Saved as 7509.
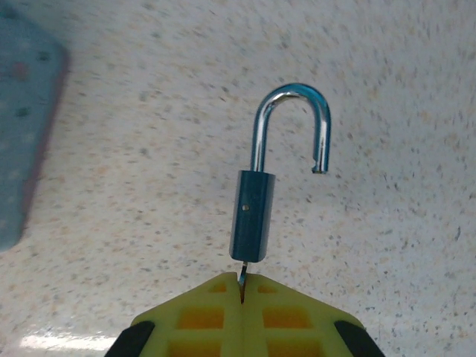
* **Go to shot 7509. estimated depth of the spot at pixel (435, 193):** 6.8 inches
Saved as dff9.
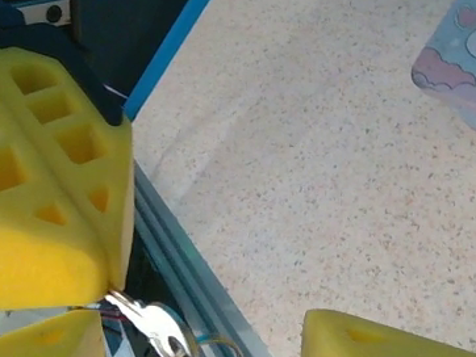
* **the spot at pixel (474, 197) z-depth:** 14.0 inches
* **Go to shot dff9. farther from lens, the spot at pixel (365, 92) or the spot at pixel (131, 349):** The spot at pixel (131, 349)
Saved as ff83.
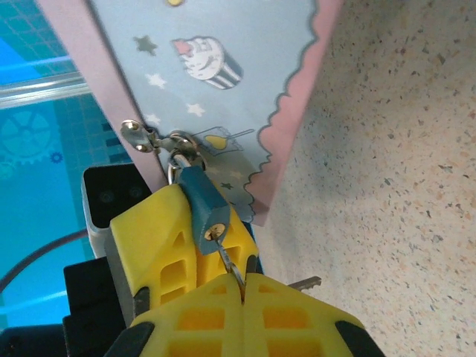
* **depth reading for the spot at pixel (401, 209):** 6.1 inches
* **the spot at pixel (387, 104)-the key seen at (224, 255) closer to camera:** The key seen at (224, 255)
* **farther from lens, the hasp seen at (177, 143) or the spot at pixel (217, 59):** The hasp seen at (177, 143)
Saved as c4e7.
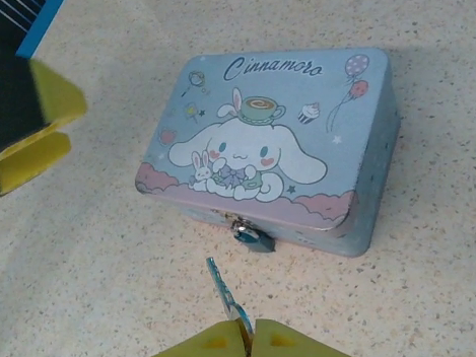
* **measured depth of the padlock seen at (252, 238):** 11.8 inches
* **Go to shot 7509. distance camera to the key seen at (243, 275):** 3.4 inches
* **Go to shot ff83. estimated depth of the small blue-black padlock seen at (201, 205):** 3.9 inches
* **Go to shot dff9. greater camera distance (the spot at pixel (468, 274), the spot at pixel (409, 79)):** The spot at pixel (409, 79)
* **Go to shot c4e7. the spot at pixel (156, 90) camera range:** 18.8 inches
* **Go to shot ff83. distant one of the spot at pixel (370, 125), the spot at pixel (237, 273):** The spot at pixel (370, 125)
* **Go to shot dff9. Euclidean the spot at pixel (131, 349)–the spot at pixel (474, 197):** 14.6 inches
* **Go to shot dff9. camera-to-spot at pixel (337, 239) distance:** 16.5 inches
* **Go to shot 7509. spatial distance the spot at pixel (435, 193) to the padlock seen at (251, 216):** 5.9 inches
